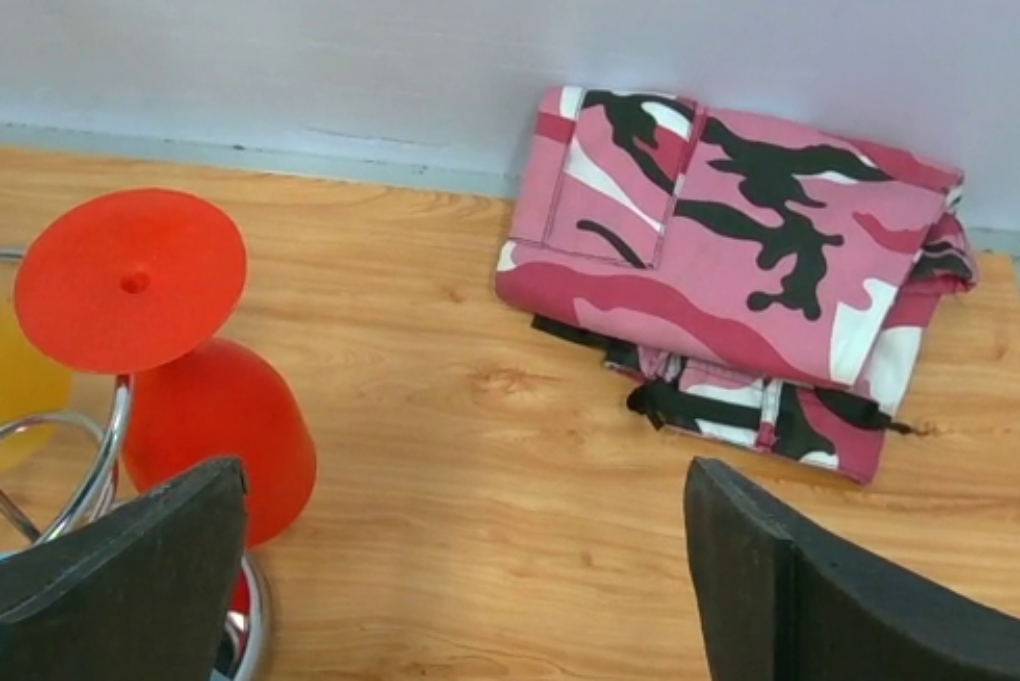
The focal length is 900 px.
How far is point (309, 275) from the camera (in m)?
0.59
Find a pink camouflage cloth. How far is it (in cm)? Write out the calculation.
Pixel: (735, 246)
Edge pixels: (514, 216), (926, 328)
Size in pixels = √((926 - 514)² + (328 - 216)²) = 427 px
True size ≈ 26.0 cm
Depth = focal length × true size / size in pixels = 900 × 26.0 / 427 = 54.8 cm
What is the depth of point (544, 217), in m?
0.56
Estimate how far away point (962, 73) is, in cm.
56.0
